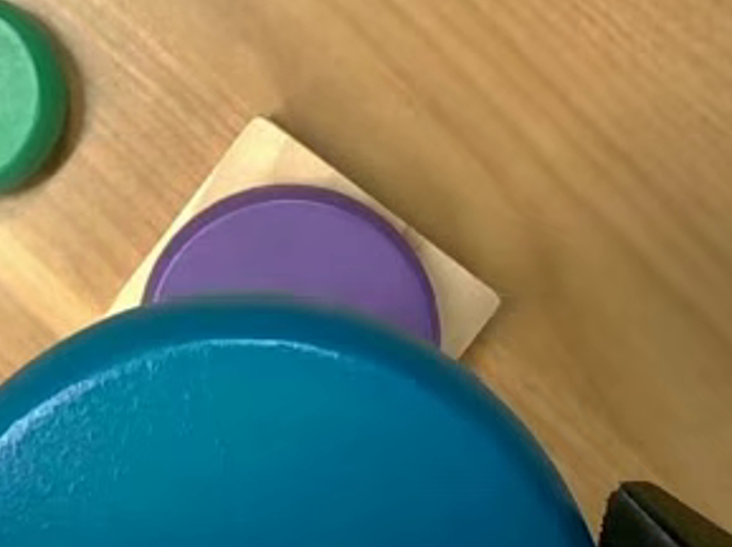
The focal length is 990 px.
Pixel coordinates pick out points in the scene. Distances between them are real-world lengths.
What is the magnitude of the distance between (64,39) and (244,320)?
0.214 metres

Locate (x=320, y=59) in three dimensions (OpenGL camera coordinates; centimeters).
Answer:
(-1.3, 6.2, -27.9)

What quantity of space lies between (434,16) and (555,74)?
0.126ft

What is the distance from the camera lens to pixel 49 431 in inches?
3.20

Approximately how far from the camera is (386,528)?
0.086 meters

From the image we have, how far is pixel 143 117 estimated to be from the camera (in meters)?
0.277

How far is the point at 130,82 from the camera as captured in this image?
0.902ft

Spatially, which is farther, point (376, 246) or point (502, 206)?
point (502, 206)

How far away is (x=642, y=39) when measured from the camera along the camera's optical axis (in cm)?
28.7

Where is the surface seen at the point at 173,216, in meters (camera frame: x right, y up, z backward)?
(-0.056, 0.017, -0.282)

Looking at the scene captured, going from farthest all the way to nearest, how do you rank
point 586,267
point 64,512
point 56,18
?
point 586,267
point 56,18
point 64,512

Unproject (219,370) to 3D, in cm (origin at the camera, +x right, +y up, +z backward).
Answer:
(-1.2, -0.8, -8.2)

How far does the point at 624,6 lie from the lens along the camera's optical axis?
0.935 ft

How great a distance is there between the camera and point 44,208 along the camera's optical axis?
0.278m

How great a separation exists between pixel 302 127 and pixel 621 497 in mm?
203

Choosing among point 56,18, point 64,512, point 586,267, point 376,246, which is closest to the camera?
point 64,512

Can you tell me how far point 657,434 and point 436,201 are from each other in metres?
0.094

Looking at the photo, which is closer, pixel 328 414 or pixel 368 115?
pixel 328 414

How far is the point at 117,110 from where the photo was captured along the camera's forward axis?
0.276 meters

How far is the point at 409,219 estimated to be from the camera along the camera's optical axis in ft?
0.945

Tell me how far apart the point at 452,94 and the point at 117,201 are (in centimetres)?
10.1

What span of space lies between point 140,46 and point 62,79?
0.025 m

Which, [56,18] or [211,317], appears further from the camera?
[56,18]
